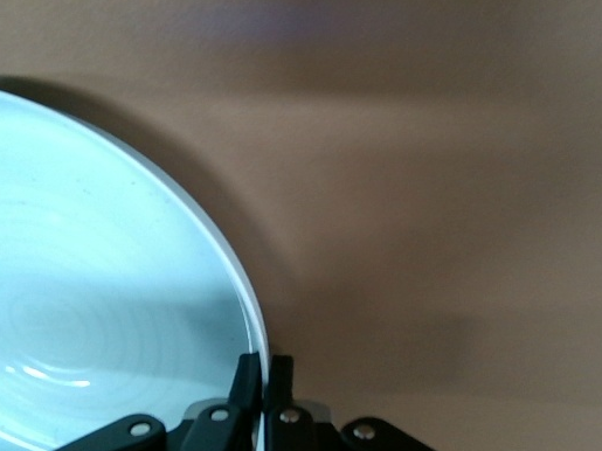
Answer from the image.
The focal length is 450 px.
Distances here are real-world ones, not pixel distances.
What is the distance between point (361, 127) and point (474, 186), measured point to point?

Around 0.035 m

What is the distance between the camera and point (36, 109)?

Around 0.126 m

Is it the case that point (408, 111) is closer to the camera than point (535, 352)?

Yes

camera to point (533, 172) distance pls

Around 0.122 m

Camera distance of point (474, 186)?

Around 0.126 m

